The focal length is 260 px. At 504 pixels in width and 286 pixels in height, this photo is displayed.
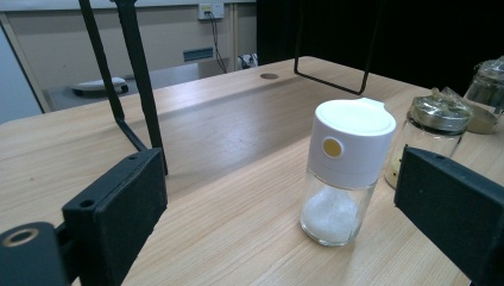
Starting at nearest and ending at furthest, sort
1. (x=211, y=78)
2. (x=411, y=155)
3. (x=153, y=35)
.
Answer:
(x=411, y=155)
(x=211, y=78)
(x=153, y=35)

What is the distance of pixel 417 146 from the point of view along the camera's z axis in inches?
13.24

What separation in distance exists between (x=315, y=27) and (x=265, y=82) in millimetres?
957

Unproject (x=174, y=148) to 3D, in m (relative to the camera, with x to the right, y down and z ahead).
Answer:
(-0.140, 0.009, 0.465)

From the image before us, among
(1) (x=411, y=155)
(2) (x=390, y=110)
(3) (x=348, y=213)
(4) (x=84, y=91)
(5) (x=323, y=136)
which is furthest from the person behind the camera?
(4) (x=84, y=91)

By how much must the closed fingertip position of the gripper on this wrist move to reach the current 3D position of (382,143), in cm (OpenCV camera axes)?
(10.1, -0.7, 10.6)

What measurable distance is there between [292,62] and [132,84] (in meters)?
1.670

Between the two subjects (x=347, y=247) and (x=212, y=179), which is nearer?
(x=347, y=247)

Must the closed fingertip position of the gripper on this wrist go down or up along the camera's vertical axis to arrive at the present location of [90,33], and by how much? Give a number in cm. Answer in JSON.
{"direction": "up", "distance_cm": 18.6}

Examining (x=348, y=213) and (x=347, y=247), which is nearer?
(x=348, y=213)

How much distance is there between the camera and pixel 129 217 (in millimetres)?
71

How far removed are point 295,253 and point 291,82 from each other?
58.1 cm

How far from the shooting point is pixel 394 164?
1.244 ft

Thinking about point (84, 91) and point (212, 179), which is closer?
point (212, 179)

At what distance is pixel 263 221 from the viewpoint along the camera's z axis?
32.9 centimetres

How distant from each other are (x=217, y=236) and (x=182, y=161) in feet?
0.548

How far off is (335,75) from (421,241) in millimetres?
643

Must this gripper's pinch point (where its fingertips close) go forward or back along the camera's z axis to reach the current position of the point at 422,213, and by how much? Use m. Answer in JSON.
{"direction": "back", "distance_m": 0.026}

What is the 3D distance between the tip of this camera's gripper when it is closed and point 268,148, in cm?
35.9

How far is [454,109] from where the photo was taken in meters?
0.318

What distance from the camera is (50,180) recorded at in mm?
382

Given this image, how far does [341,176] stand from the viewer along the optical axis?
9.29 inches

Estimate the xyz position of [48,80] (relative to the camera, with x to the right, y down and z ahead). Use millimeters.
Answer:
(-1099, -339, 1383)

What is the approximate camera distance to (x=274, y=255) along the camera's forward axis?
0.287m

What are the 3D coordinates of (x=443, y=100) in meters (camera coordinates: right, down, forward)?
(0.248, -0.055, 0.331)

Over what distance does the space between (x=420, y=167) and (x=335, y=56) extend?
1511mm

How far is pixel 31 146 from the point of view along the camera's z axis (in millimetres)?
460
